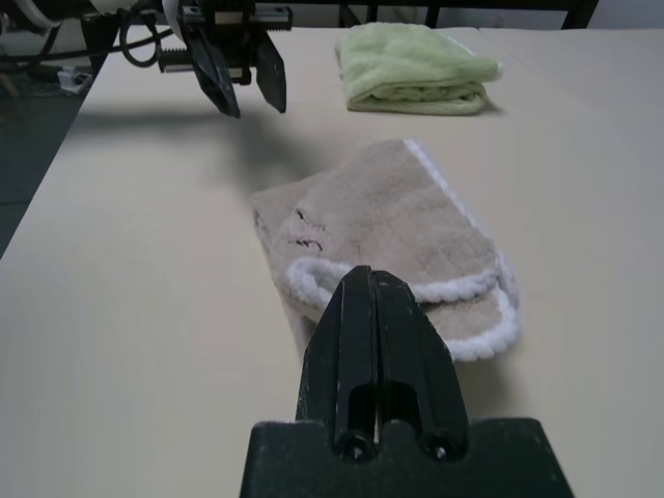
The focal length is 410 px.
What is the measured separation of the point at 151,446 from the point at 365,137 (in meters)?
0.296

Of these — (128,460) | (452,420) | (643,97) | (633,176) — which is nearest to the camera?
(452,420)

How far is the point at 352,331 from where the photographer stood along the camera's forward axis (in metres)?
0.093

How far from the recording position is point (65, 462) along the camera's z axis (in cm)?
16.9

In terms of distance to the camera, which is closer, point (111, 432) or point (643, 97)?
point (111, 432)

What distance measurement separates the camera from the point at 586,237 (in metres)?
0.304

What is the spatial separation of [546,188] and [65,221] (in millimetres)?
369

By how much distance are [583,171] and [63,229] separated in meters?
0.424

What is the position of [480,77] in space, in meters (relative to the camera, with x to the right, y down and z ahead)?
(0.171, -0.190, 0.452)

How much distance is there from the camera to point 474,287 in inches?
7.27

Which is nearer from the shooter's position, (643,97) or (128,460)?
(128,460)

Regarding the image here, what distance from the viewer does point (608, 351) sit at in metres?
0.231

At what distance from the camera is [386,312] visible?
0.099 metres

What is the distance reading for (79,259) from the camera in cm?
24.7

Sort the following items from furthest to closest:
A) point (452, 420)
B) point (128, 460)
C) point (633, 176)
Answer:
point (633, 176) > point (128, 460) > point (452, 420)

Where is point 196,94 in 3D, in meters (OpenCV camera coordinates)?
(-0.133, -0.157, 0.415)

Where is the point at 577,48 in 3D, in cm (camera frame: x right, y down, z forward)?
(40.7, -32.7, 66.2)

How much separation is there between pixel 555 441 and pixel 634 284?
144mm

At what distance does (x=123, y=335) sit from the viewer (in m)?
0.213

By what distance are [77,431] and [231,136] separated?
259 mm

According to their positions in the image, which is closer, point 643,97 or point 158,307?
point 158,307

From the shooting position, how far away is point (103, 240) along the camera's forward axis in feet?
0.853

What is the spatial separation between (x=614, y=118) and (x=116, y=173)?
0.524m
